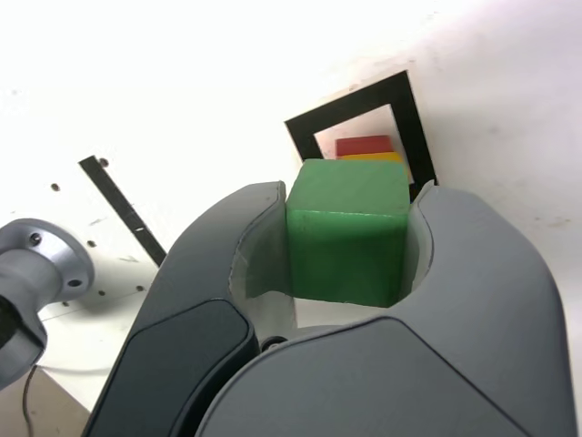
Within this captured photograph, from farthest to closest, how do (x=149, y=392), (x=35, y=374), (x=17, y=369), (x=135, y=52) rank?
(x=35, y=374), (x=17, y=369), (x=135, y=52), (x=149, y=392)

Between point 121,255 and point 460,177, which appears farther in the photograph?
point 121,255

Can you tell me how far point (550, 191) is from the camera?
28.5 cm

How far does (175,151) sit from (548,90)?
0.289 m

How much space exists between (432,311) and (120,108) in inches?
11.88

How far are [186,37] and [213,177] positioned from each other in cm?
11.2

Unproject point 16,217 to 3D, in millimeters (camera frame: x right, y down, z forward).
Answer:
(-280, -2, 363)

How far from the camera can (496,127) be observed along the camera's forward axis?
0.265m

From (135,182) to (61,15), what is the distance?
5.38 inches

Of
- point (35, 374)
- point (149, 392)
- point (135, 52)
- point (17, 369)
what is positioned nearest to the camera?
point (149, 392)

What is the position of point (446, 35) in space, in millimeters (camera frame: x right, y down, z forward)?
(108, -124, 239)

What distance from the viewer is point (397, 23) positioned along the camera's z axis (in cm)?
23.9

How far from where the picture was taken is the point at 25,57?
279 millimetres

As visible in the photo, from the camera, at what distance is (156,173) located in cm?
31.8

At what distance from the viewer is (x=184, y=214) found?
33.7 centimetres

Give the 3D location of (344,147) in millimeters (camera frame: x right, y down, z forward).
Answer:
(42, -53, 268)

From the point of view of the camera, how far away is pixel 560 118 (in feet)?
0.844

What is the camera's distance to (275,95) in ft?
0.893

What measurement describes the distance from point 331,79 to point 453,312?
0.233 metres

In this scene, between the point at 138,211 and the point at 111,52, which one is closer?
the point at 111,52

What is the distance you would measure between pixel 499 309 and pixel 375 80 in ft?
0.756

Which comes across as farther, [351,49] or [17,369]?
[17,369]

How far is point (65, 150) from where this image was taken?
12.48 inches
